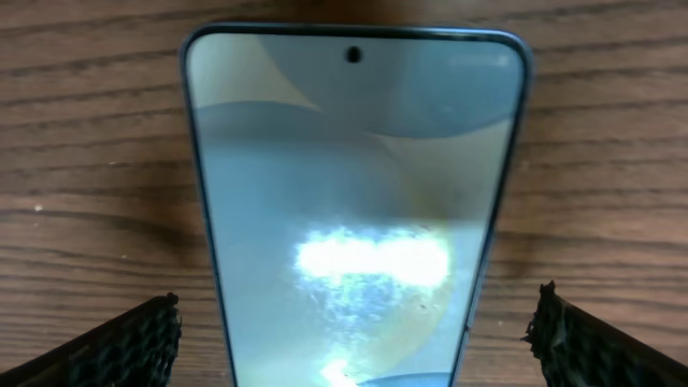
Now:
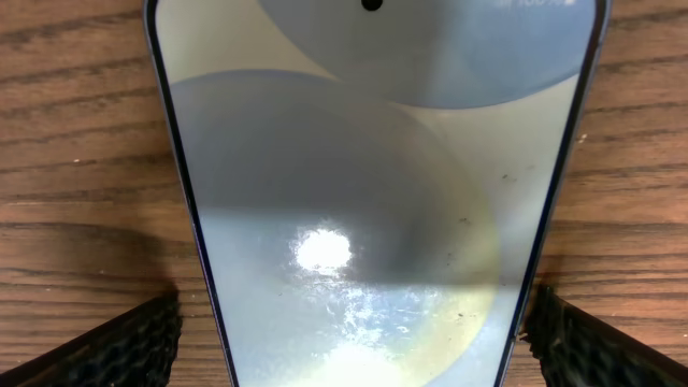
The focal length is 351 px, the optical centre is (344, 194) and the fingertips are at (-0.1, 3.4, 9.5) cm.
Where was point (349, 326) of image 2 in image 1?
[329, 312]
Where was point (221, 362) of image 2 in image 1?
[220, 342]
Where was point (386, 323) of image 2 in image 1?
[361, 310]
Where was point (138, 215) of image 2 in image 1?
[159, 210]
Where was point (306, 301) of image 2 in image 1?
[295, 289]
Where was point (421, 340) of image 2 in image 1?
[391, 326]
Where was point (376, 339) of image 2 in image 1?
[352, 324]
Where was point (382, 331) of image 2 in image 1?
[357, 317]
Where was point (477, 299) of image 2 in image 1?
[437, 293]
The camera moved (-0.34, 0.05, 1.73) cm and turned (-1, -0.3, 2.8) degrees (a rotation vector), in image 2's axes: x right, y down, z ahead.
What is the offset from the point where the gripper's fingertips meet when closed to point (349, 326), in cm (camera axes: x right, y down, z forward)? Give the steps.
Same point in image 1: (329, 312)
Lens distortion: small
With the camera's turn undone = (329, 312) rotated by (1, 0.3, -2.8) degrees = (337, 306)
Shift in y = 306 - 326 = -20 px
Pixels from centre = 306 - 194 = 112 px
Depth = (focal length * move down - pixels from centre * move ahead) / shift = (351 * 0.05 - 112 * 1.73) / (-20) = (17.55 - 193.76) / (-20) = -176.21 / (-20) = 8.8 cm
Right of the camera = (x - centre x) * depth / focal length = (349 - 344) * 8.8 / 351 = 0.1 cm
Down from the camera = (y - centre y) * depth / focal length = (326 - 194) * 8.8 / 351 = 3.3 cm
From the fingertips = (right, down, depth) - fingertips = (0.1, 3.3, 8.8) - (-0.1, 3.4, 9.5) = (0.2, -0.1, -0.7) cm
Between the fingers? yes
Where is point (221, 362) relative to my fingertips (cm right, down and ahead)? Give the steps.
Same point in image 1: (220, 342)
Lens distortion: small
With the camera's turn undone = (220, 342) rotated by (1, 0.3, -2.8) degrees = (230, 340)
Shift in y = 340 - 362 = -22 px
Pixels from centre = 340 - 194 = 146 px
Depth = (focal length * move down - pixels from centre * move ahead) / shift = (351 * 0.05 - 146 * 1.73) / (-22) = (17.55 - 252.58) / (-22) = -235.03 / (-22) = 10.7 cm
Right of the camera = (x - centre x) * depth / focal length = (221 - 344) * 10.7 / 351 = -3.7 cm
Down from the camera = (y - centre y) * depth / focal length = (362 - 194) * 10.7 / 351 = 5.1 cm
From the fingertips = (right, down, depth) - fingertips = (-3.7, 5.1, 10.7) - (-0.1, 3.4, 9.5) = (-3.6, 1.7, 1.2) cm
Between the fingers? no
